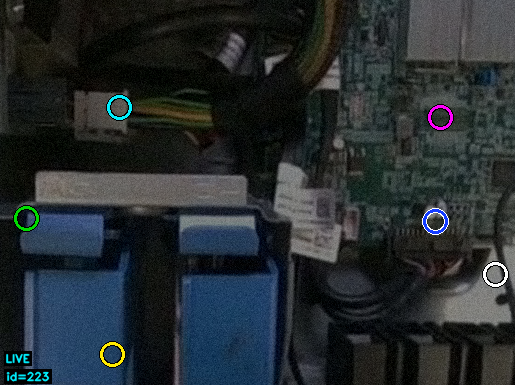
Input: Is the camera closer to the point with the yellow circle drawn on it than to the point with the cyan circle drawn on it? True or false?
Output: true
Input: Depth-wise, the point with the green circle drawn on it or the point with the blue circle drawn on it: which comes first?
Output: the point with the green circle drawn on it
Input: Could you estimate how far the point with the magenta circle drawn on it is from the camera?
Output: approximately 302 millimetres
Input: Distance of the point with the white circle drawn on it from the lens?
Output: approximately 319 millimetres
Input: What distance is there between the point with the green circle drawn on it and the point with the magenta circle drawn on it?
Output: approximately 195 millimetres
